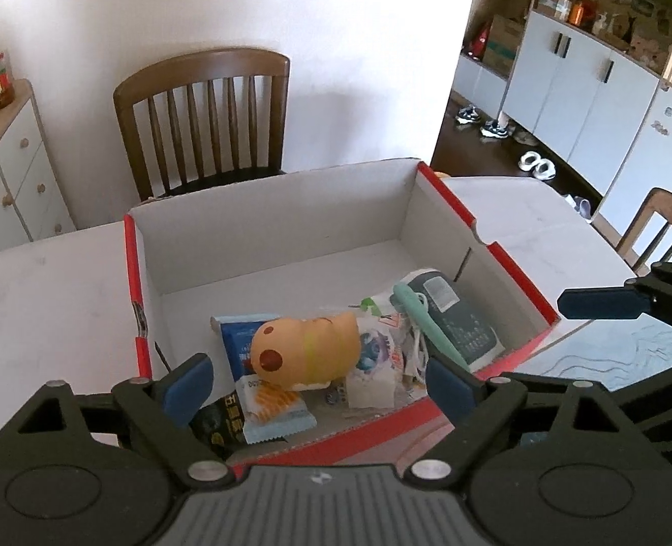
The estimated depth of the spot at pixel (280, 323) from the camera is 23.1 centimetres.
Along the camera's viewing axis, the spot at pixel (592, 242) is 50.1 centimetres out.
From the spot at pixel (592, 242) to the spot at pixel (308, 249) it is 45.0 centimetres.
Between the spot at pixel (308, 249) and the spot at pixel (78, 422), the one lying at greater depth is the spot at pixel (308, 249).
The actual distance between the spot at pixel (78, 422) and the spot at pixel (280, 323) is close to 16.7 centimetres.
